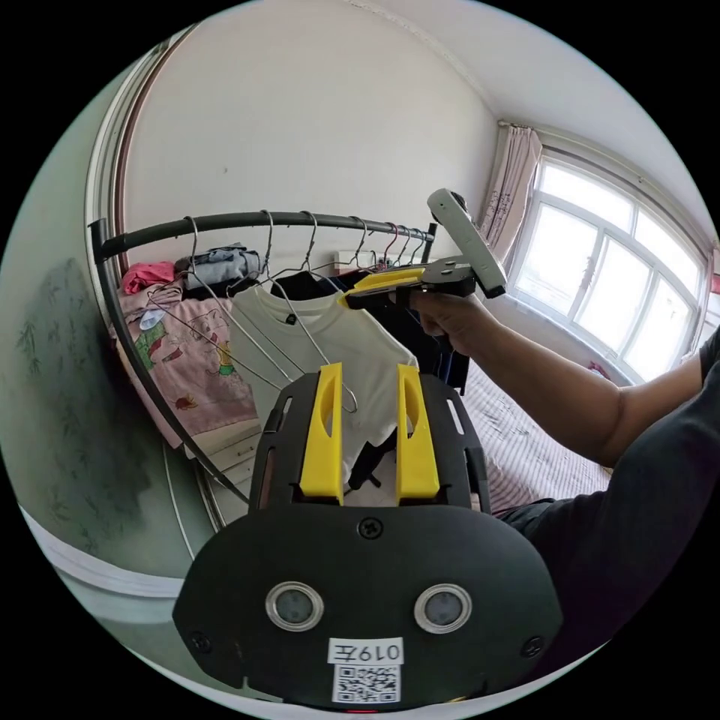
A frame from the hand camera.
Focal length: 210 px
From where the picture was taken, the spot at (x=284, y=547) is about 41 millimeters away.
From the viewpoint of this photo, the spot at (x=387, y=179) is 1359 millimeters away.
The spot at (x=319, y=258) appears at a camera distance of 1504 millimeters.
Of the spot at (x=184, y=302) and the spot at (x=203, y=483), nearest the camera position is the spot at (x=184, y=302).
